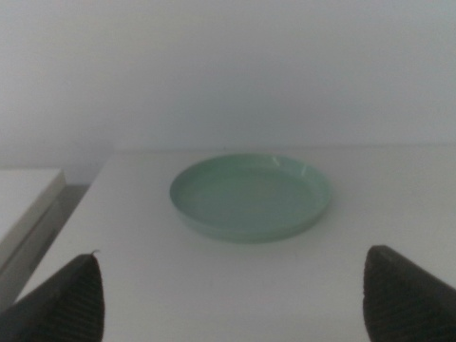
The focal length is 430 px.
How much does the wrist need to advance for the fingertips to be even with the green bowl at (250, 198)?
36.3 centimetres or so.
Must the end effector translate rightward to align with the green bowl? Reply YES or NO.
YES
